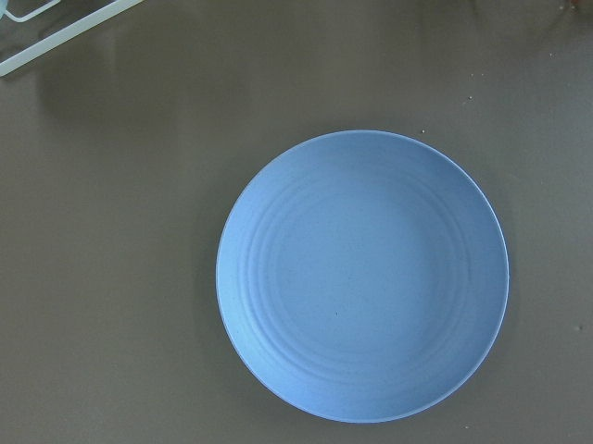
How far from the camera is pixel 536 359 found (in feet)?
1.172

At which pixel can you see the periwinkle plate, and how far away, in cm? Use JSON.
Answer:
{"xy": [360, 278], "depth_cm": 35.7}

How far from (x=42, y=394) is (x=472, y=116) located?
432mm

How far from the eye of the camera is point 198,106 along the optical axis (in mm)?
366

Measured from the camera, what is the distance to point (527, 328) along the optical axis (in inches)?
14.10

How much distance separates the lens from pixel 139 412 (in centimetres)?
36.0

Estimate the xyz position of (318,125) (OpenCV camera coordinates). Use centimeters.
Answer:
(1.8, -8.4, 36.4)

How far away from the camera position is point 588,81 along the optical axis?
361mm

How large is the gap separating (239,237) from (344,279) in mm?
93

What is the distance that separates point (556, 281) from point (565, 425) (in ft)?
0.392

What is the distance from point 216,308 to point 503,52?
0.324 metres

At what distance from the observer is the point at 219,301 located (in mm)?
340

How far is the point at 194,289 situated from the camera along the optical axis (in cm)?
36.3

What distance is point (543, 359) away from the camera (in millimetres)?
357

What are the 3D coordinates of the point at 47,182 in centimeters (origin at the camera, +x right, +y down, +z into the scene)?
(-21.2, -3.6, 36.6)
